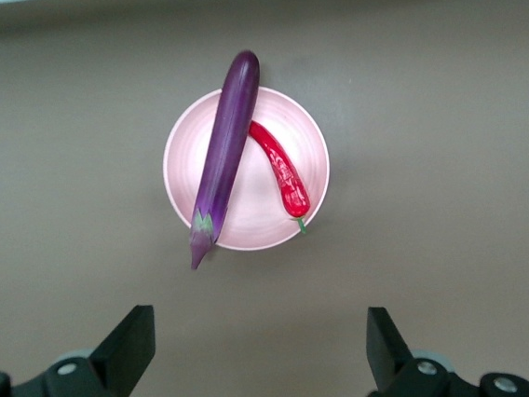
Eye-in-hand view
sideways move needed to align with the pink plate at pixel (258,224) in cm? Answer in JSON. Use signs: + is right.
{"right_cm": -2.4}
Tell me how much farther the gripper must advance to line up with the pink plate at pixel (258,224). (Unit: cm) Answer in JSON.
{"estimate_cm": 29.3}
